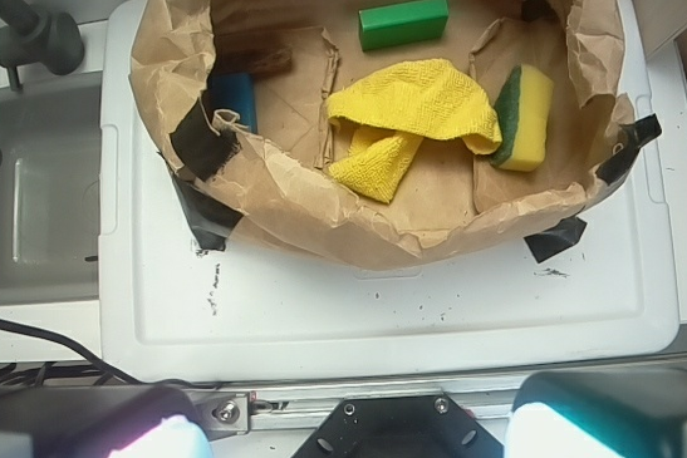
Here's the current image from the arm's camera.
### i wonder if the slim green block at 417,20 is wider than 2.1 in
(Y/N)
N

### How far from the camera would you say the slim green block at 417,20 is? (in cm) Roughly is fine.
about 28 cm

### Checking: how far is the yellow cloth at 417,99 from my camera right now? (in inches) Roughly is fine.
about 10 in

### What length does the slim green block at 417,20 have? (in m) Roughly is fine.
about 0.06 m

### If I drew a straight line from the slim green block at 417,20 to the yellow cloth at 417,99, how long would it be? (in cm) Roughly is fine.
about 7 cm

